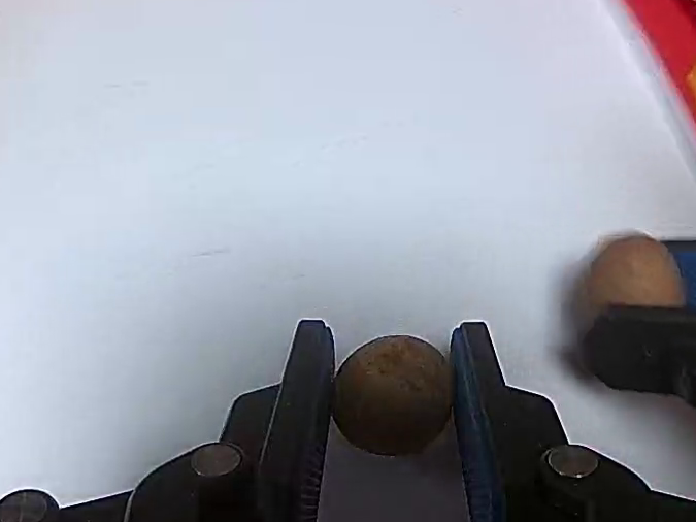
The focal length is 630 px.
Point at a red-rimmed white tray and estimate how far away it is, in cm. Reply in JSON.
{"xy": [152, 121], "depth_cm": 17.0}
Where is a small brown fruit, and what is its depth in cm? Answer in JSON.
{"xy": [393, 391], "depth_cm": 10.8}
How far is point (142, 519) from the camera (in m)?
0.07
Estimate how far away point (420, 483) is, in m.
0.12
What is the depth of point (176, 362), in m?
0.13
